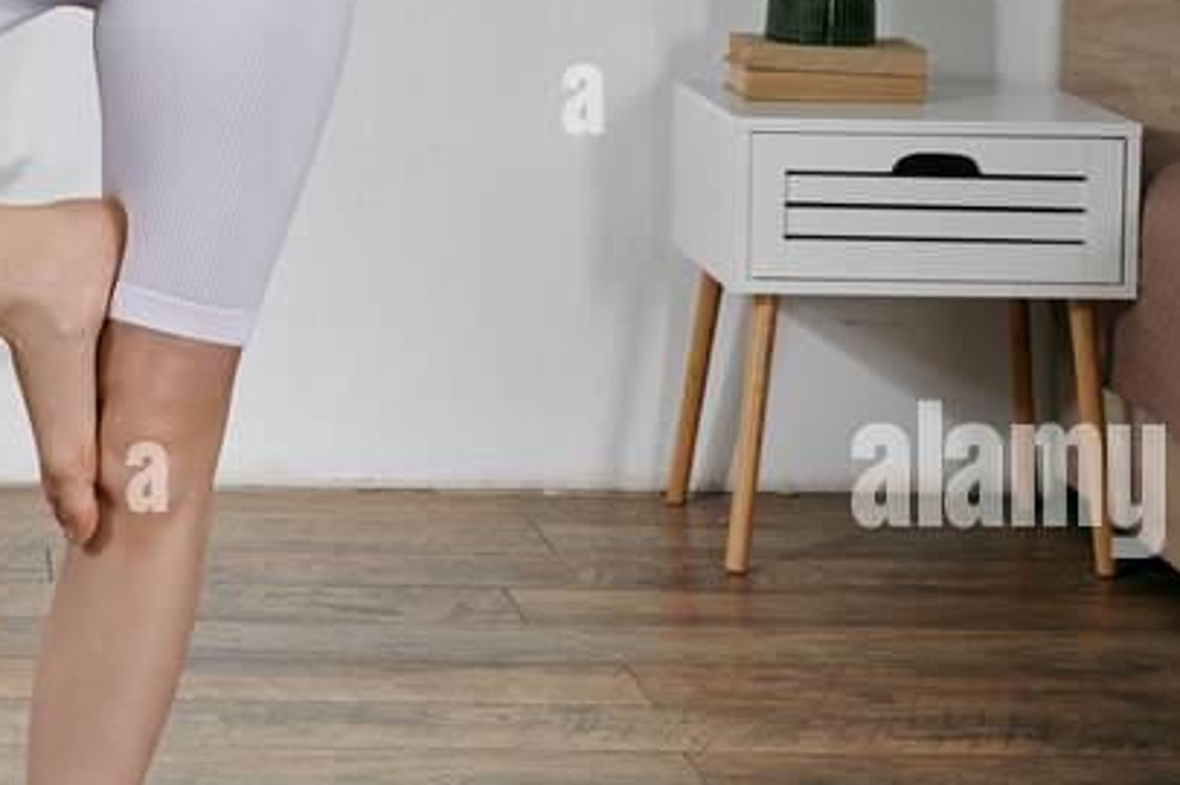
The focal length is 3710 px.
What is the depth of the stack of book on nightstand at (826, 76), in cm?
419.1
